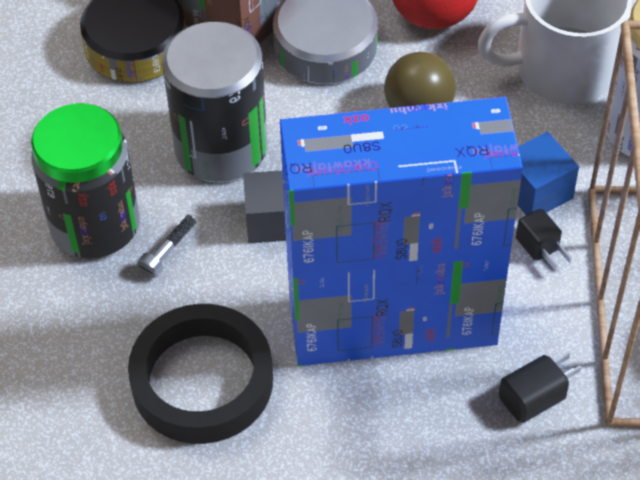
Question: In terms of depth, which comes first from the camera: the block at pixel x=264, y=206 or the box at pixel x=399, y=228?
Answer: The box.

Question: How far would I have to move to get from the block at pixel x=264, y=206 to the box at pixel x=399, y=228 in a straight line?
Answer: 0.6 feet.

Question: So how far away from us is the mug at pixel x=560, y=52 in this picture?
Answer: 4.1 feet.

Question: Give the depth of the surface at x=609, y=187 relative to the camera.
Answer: 3.8 feet.

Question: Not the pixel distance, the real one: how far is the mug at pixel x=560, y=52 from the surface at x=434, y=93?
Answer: 0.3 feet.

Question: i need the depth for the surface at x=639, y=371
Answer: 3.8 feet.

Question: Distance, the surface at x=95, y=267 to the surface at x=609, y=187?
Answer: 1.3 feet.

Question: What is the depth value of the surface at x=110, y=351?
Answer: 3.9 feet.

